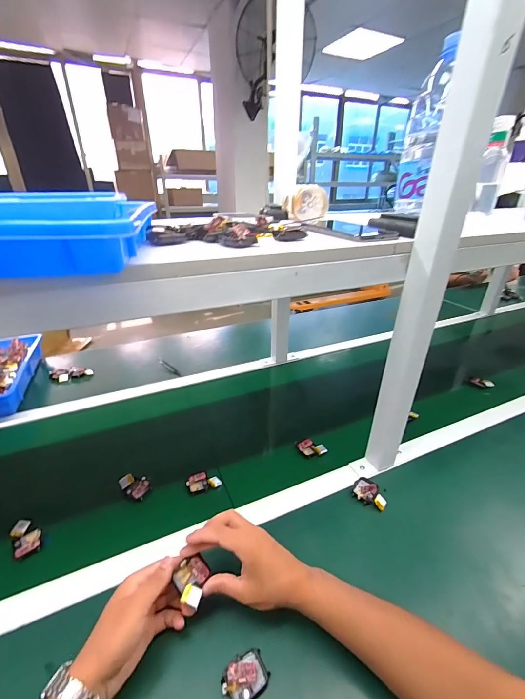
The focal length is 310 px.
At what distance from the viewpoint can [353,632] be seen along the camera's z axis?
1.099ft

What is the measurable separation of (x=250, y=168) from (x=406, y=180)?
2.111 metres

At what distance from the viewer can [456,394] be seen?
0.850 meters

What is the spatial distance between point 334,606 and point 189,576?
17.3 centimetres

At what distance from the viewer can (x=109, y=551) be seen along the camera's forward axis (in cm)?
47.3

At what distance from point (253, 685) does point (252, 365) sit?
667 millimetres

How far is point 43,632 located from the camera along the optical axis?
0.402 m

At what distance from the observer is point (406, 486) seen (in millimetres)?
535

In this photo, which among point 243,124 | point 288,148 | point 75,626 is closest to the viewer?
point 75,626

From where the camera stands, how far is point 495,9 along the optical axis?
29.1 centimetres

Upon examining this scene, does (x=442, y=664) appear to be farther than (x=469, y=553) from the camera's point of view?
No

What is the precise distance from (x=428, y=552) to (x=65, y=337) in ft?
7.913

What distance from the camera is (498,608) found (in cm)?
39.5

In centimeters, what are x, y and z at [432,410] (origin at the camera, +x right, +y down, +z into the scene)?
(49.8, 17.8, 90.9)

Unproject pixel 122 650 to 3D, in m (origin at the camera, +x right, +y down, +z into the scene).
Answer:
(-0.137, 0.295, 0.303)

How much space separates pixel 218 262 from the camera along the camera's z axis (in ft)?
1.139

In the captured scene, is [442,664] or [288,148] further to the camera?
[288,148]

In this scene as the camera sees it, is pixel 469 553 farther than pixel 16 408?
No

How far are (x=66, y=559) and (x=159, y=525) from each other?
5.16 inches

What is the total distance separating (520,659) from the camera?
1.183 ft

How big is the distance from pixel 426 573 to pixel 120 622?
39.5cm

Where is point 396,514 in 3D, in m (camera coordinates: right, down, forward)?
(0.217, 0.266, 0.499)

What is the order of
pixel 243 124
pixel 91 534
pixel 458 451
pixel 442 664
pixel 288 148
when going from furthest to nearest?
1. pixel 243 124
2. pixel 288 148
3. pixel 458 451
4. pixel 91 534
5. pixel 442 664
